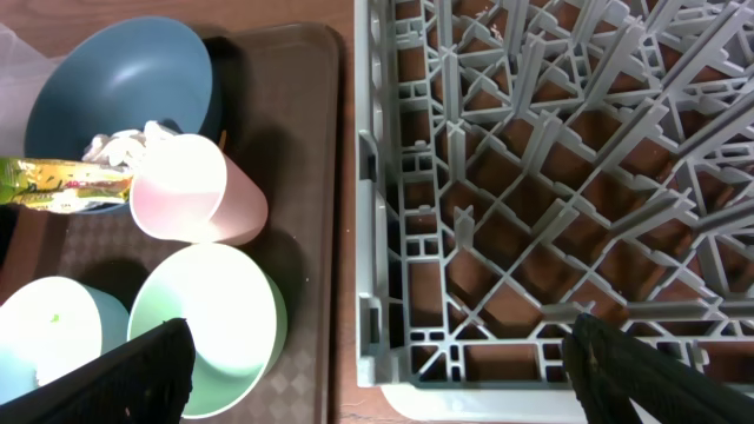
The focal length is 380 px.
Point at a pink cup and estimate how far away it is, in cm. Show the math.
Position in the image: (197, 200)
Endpoints: (196, 242), (202, 136)
Apparent span = √((202 - 196)² + (242 - 136)²) = 106 px
Actual span ≈ 7.5 cm
Depth = focal length · actual span / apparent span = 380 · 7.5 / 106 = 26.9 cm
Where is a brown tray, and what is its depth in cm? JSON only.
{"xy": [276, 63], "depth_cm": 38.1}
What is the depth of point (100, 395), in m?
0.065
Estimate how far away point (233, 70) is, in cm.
39.1
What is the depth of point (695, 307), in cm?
22.4
